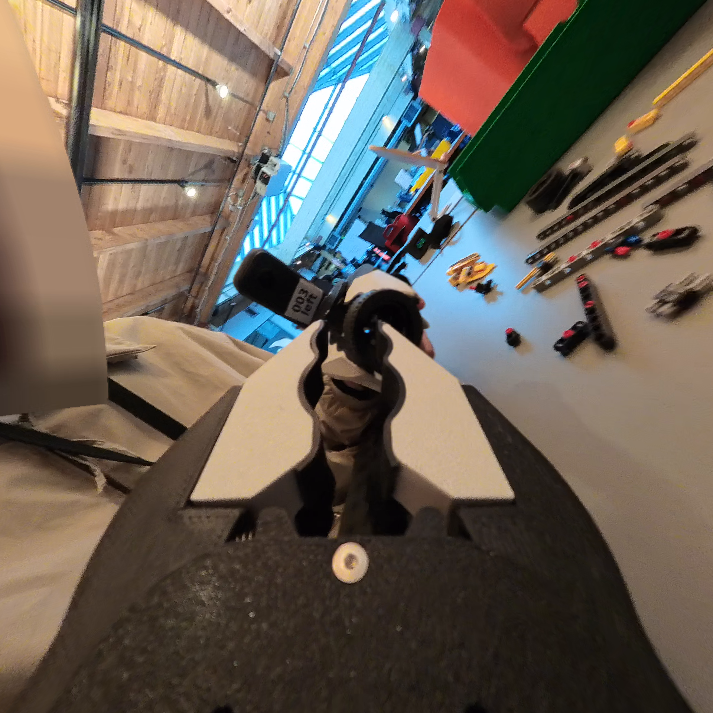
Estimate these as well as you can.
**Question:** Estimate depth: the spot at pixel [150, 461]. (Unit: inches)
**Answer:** 10.2 in

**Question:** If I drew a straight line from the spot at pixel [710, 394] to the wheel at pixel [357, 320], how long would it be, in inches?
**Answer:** 5.8 in

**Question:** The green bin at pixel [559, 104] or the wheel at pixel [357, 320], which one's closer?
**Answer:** The wheel

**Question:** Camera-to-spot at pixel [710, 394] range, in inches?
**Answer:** 4.6 in

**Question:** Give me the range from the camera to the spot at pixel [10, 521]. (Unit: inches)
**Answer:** 7.8 in

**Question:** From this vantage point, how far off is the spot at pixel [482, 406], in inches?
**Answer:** 3.4 in

